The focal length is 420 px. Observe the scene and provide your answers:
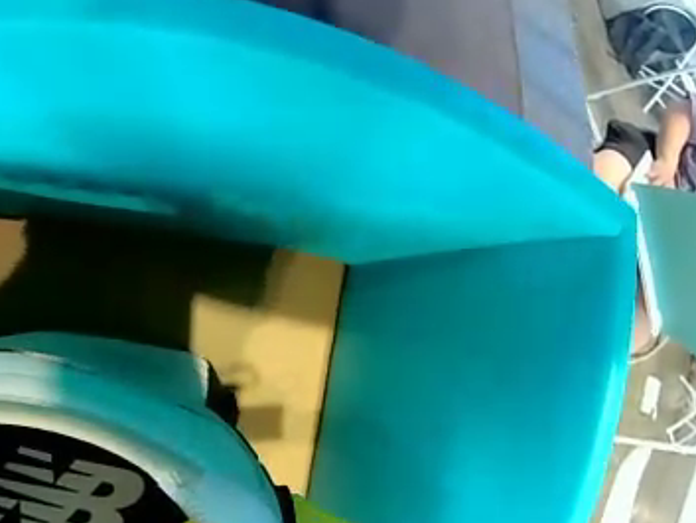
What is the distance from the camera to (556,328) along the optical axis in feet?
0.296

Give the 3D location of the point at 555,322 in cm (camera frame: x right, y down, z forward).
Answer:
(5.0, 1.2, 9.1)

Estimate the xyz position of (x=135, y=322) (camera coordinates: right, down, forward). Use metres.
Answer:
(-0.085, 0.023, 0.150)

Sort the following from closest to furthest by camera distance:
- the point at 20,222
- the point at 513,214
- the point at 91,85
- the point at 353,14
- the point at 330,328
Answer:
the point at 91,85, the point at 513,214, the point at 20,222, the point at 330,328, the point at 353,14

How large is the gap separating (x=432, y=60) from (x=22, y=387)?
27.0 cm

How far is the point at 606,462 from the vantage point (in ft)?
0.242

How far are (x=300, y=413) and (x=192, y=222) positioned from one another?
3.90 inches

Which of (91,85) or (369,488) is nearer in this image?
(91,85)

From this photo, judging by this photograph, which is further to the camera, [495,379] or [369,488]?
[369,488]

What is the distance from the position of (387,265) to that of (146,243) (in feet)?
0.320

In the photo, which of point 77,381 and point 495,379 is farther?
point 495,379

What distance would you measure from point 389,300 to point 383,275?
0.040ft

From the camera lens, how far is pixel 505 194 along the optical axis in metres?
0.078

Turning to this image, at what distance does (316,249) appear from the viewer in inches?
6.73

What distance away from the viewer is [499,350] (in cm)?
10.6

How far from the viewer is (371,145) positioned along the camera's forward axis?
0.222 ft

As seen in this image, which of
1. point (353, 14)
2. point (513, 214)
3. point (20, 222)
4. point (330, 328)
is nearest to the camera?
point (513, 214)

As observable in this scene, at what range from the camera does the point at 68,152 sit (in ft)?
0.242

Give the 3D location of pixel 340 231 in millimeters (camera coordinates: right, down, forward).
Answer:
(-2, -9, 133)

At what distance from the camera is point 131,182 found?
95mm

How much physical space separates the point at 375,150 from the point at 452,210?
0.103ft

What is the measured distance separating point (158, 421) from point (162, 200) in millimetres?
68

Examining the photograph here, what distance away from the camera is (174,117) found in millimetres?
62
